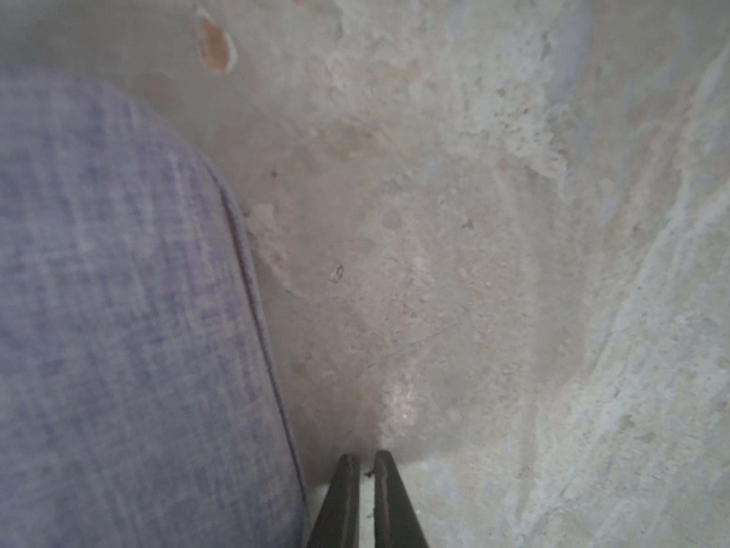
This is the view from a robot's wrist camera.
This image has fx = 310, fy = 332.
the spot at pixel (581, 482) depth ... 112 millimeters
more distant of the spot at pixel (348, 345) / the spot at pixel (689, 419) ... the spot at pixel (689, 419)
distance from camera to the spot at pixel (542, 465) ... 108 millimeters
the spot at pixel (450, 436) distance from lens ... 99 millimeters
